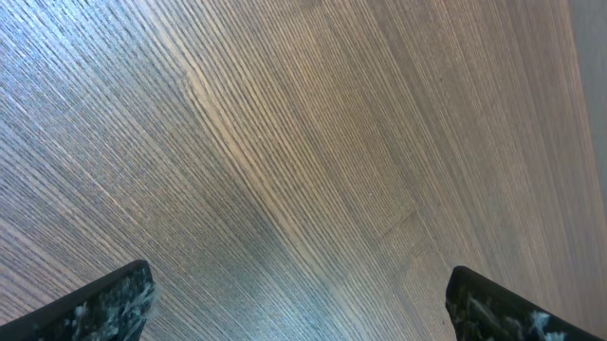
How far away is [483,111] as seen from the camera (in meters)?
0.274

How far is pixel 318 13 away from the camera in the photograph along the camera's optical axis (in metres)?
0.189

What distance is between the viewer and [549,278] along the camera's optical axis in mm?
365

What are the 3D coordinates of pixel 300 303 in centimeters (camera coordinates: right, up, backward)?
(-0.3, -8.8, -20.3)

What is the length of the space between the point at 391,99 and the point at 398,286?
0.146 m

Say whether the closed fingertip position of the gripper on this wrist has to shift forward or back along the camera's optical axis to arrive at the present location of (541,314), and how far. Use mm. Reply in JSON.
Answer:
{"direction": "back", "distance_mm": 31}

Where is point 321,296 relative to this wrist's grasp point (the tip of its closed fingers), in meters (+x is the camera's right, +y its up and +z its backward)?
(0.013, -0.053, -0.115)

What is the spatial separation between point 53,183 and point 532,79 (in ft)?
1.292

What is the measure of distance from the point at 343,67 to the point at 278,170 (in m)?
0.080

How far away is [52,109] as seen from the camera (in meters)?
0.133

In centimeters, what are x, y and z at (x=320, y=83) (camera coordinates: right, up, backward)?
(1.0, 5.5, -19.4)

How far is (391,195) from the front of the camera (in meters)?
0.232

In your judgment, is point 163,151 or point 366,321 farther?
point 366,321

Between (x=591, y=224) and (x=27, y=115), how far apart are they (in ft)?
1.891

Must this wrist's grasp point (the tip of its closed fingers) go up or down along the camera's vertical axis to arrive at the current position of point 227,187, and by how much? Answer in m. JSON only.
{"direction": "up", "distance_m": 0.025}

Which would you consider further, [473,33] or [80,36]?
[473,33]

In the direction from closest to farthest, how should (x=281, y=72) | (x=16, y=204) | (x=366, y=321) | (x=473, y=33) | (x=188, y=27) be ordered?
(x=16, y=204) < (x=188, y=27) < (x=281, y=72) < (x=366, y=321) < (x=473, y=33)

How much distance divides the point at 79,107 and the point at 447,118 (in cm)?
24.8

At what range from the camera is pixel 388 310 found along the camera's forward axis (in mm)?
243

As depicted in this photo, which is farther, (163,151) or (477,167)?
(477,167)

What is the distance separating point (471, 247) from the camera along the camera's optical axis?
0.286m

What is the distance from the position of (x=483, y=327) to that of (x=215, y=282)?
13.9 cm

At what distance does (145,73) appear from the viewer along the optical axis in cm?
14.9

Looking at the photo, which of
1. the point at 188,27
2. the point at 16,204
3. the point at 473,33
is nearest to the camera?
the point at 16,204

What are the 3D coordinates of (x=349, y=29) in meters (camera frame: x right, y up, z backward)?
(0.030, 0.093, -0.201)

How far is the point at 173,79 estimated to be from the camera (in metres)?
0.155

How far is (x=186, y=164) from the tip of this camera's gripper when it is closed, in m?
0.098
